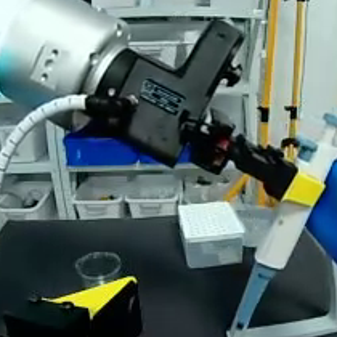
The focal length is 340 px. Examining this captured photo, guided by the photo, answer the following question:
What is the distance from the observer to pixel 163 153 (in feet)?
0.797

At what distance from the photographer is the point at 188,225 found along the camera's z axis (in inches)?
23.48

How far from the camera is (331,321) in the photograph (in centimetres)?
39.0

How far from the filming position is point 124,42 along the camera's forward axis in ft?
0.829

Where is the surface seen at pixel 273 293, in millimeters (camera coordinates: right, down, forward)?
(156, 197, 487)

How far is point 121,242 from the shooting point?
2.213ft

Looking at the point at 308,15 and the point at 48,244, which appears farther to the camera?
the point at 308,15

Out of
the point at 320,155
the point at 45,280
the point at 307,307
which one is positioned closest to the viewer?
the point at 320,155

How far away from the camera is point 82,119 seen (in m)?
0.257

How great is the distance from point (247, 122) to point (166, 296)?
1.902 m

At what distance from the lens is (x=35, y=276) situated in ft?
1.856

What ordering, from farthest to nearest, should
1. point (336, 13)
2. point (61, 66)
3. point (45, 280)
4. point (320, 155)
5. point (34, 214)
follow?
point (336, 13) > point (34, 214) > point (45, 280) > point (320, 155) > point (61, 66)

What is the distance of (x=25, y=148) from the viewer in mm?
1923

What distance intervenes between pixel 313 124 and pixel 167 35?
127.4 centimetres

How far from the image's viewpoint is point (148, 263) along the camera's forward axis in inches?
23.63

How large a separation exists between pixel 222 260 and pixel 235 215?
88 millimetres

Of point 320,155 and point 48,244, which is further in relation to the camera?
point 48,244

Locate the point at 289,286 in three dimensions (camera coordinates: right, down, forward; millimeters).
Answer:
(186, 192, 495)

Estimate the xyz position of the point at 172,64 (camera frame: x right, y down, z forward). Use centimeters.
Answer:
(0.5, -52.2, 167.4)

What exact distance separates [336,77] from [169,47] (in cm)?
140.9

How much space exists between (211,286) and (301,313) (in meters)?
0.153

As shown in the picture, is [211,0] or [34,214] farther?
[34,214]

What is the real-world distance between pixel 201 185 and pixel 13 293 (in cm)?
153.0
